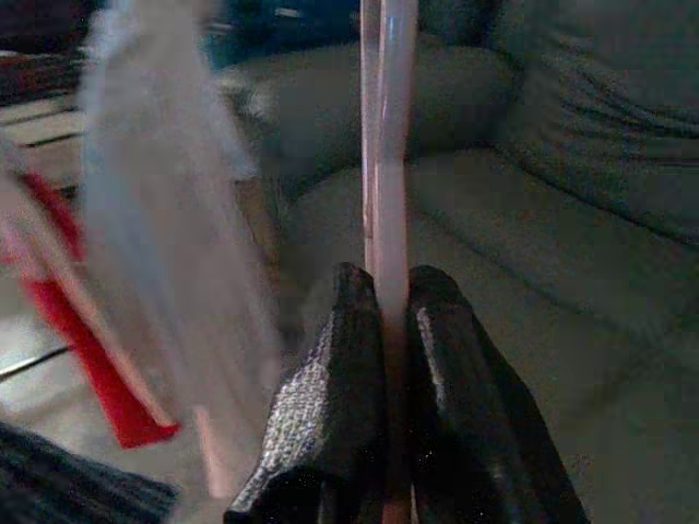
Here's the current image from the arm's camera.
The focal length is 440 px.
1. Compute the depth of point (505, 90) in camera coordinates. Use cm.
Estimated at 90.7 cm.
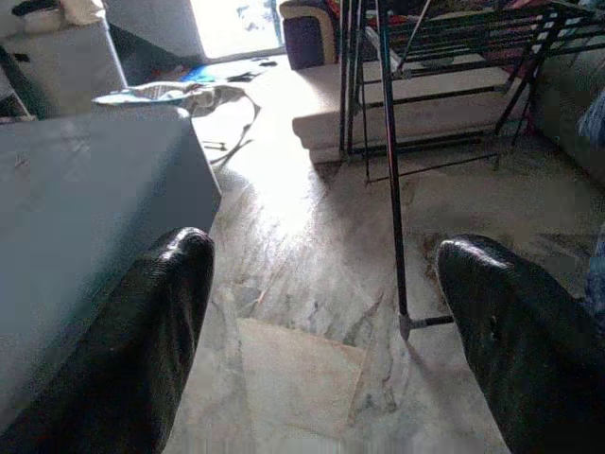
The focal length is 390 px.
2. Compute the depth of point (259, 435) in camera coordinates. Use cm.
Estimated at 73.2 cm.
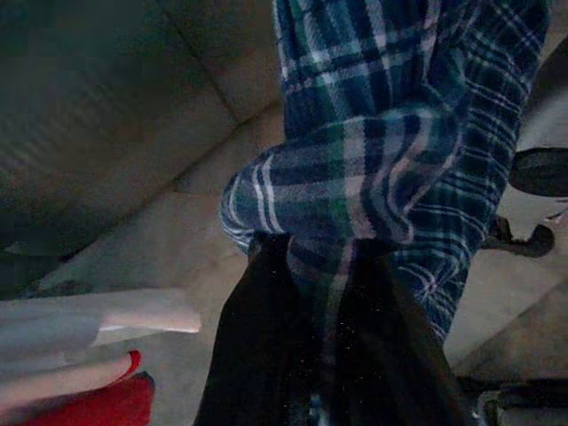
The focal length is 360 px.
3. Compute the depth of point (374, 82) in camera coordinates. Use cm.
Estimated at 6.2 cm.
